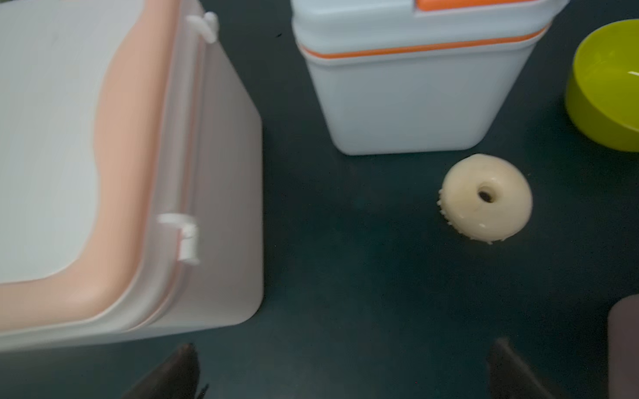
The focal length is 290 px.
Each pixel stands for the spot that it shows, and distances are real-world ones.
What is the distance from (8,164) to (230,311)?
0.484 ft

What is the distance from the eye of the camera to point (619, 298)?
0.708ft

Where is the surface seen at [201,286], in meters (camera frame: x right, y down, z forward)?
(-0.068, 0.047, 0.175)

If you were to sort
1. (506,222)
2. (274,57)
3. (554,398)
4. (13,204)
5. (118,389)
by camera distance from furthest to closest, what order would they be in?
(274,57), (118,389), (506,222), (13,204), (554,398)

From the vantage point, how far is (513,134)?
0.28m

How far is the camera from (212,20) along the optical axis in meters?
0.20

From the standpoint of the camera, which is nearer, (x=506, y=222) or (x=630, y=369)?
(x=630, y=369)

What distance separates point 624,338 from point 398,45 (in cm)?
22.3

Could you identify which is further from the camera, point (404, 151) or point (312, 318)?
point (404, 151)

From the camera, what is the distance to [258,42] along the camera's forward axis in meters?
0.39

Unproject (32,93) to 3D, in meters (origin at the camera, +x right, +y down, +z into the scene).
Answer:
(-0.165, -0.057, 0.177)

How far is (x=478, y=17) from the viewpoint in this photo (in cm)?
15.4

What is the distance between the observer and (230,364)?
252mm

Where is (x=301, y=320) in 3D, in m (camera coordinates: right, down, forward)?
(-0.015, 0.097, 0.254)

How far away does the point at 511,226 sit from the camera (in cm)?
23.1

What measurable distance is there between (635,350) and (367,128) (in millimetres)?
220

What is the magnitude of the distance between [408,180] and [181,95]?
204 mm

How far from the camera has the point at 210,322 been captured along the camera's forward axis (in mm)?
215

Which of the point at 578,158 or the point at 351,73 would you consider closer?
the point at 351,73

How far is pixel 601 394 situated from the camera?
196mm

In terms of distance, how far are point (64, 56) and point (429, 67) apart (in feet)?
0.74

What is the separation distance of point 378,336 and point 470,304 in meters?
0.08

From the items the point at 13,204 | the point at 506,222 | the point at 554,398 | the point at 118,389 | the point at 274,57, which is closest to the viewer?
the point at 554,398
